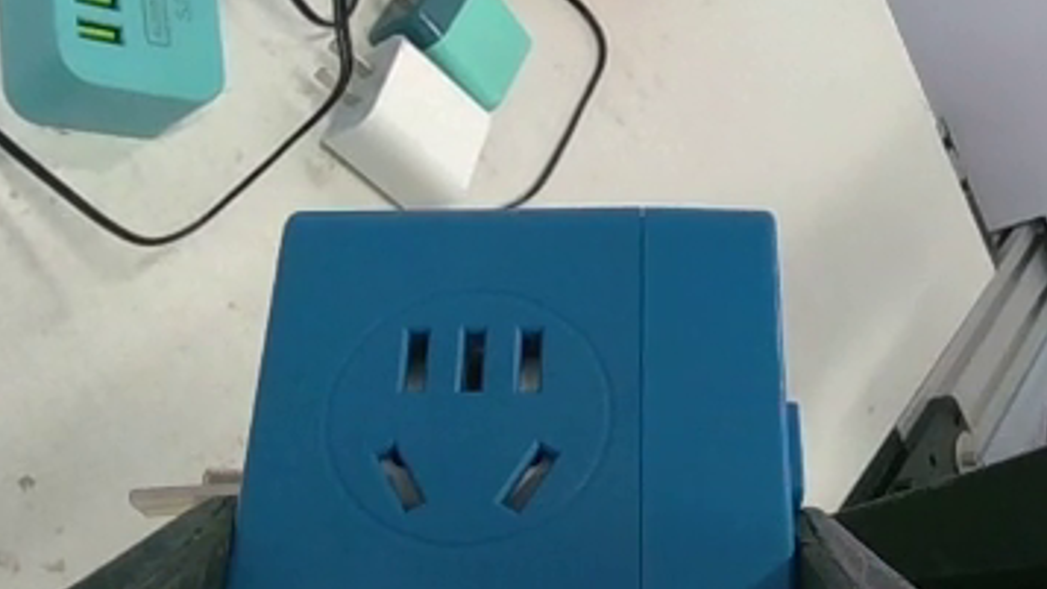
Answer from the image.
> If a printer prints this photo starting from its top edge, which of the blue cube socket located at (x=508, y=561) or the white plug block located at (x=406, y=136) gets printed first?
the white plug block
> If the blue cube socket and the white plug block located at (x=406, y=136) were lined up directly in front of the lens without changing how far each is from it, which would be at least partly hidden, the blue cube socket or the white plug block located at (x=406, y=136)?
the white plug block
